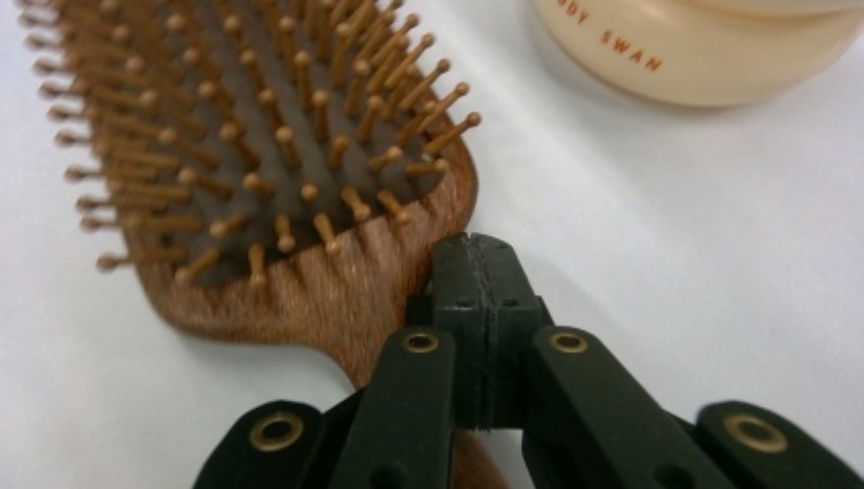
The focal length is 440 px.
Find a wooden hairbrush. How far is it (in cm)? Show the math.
Pixel: (272, 137)
Endpoints: (106, 192), (475, 192)
Size in the image = 475 - 106 = 369 px
Physical size ≈ 7.6 cm
Distance = focal length × physical size / size in the image = 440 × 7.6 / 369 = 9.1 cm
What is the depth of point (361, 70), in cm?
9.7
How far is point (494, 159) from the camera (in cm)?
12.8
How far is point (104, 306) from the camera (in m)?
0.11
